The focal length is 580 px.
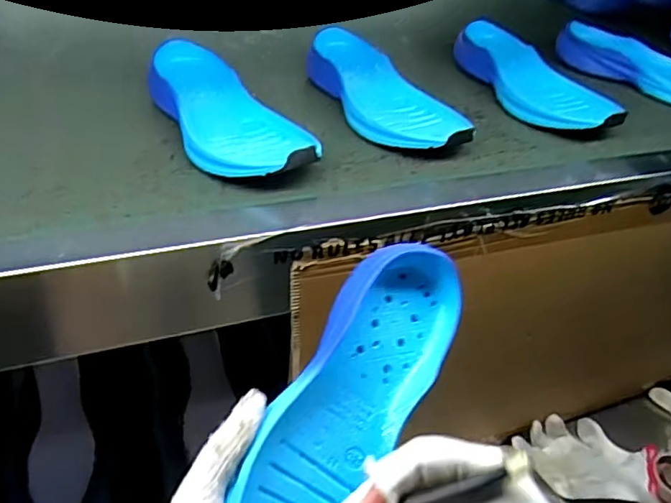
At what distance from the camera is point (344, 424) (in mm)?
380

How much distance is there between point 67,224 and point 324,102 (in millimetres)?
330

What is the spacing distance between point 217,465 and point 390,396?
124 mm

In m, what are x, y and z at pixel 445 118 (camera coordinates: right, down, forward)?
(0.115, -0.139, 0.601)

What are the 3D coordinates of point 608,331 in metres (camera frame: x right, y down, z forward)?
(0.391, 0.115, 0.829)

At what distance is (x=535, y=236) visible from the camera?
0.556 m

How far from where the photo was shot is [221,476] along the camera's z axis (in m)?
0.336

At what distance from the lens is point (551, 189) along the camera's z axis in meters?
0.535

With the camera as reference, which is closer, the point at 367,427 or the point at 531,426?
the point at 367,427

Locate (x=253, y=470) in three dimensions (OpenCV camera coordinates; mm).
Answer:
(-49, 131, 343)

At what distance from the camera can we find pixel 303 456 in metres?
0.364

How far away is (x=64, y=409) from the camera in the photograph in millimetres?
789

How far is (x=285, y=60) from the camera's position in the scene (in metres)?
0.748

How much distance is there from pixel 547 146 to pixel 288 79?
31.5cm

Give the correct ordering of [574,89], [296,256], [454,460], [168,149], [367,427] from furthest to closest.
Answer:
[574,89], [168,149], [296,256], [367,427], [454,460]

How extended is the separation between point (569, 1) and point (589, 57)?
13.82 inches

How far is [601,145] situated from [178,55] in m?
0.474

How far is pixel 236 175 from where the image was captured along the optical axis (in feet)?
1.608

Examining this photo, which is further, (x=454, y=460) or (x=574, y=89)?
(x=574, y=89)

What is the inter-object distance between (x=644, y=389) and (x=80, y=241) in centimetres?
86.9

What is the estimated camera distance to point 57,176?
0.504m

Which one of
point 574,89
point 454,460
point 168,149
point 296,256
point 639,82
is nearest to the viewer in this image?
point 454,460

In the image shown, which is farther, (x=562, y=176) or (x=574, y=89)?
(x=574, y=89)
